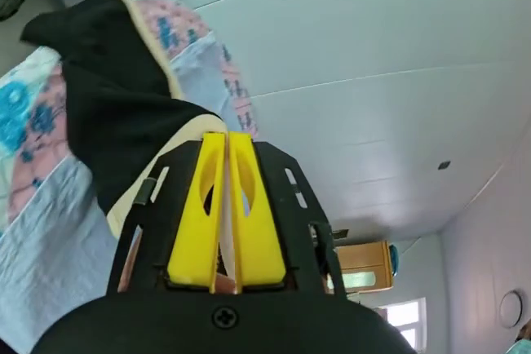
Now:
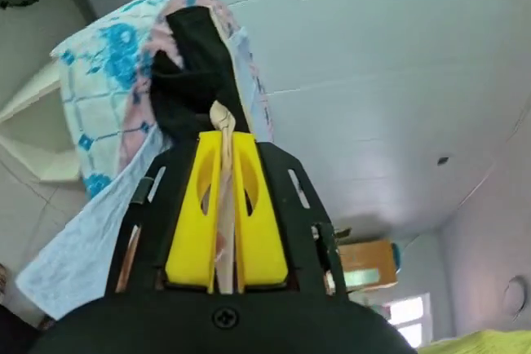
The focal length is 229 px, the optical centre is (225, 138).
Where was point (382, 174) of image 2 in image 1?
[379, 177]
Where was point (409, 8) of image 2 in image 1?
[404, 2]
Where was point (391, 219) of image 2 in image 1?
[389, 221]
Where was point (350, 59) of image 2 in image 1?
[338, 60]
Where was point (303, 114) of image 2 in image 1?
[291, 117]
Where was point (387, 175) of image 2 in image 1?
[384, 178]
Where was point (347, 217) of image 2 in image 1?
[344, 219]
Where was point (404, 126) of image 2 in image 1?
[402, 129]
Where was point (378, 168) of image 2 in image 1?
[374, 171]
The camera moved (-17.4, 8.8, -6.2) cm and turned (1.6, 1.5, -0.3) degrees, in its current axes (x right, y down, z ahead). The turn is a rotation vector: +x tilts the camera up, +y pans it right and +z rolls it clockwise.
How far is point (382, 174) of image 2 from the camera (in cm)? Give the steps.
Same point in image 1: (379, 177)
Lens distortion: too large to triangulate
Estimated depth ≈ 224.6 cm
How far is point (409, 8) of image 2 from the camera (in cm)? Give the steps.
Same point in image 1: (404, 2)
Lens distortion: too large to triangulate
Estimated depth ≈ 101.2 cm
